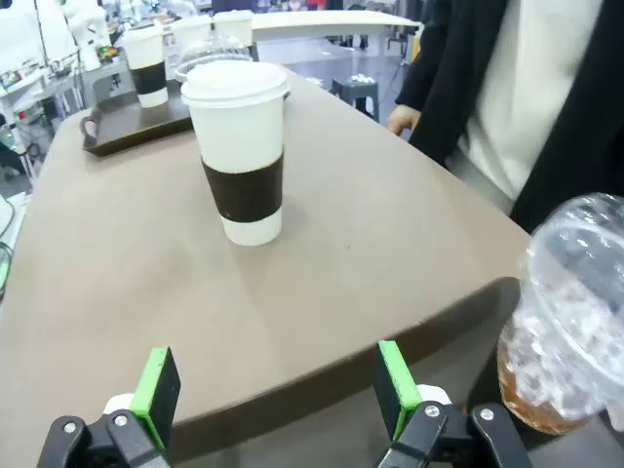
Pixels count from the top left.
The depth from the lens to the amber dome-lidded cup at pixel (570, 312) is 0.101 m.
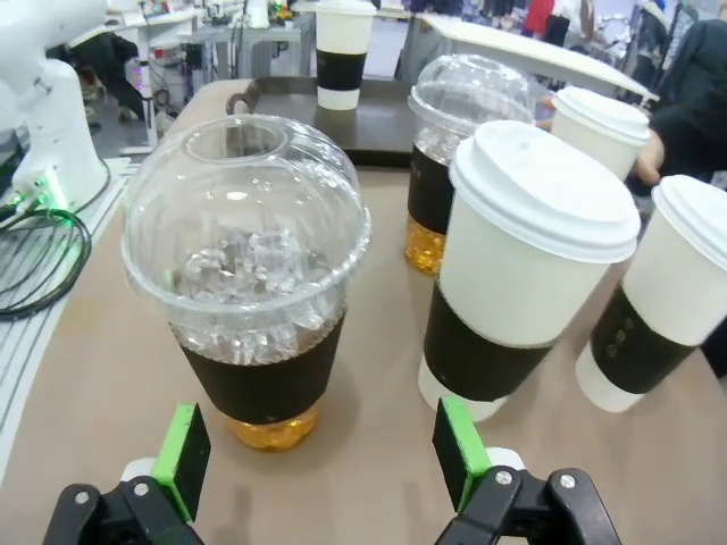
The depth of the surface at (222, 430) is 0.230 m.
